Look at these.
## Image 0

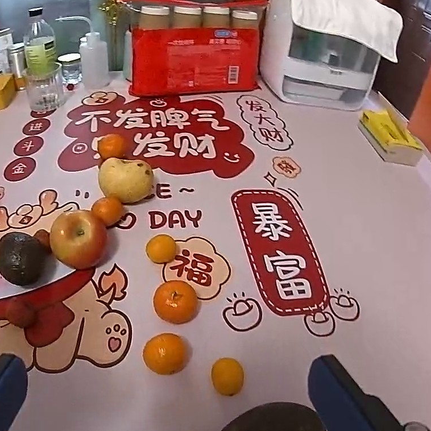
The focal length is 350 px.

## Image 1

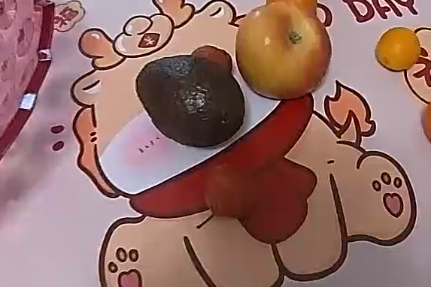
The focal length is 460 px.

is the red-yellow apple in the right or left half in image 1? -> Right.
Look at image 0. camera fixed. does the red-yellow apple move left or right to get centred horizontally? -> Right.
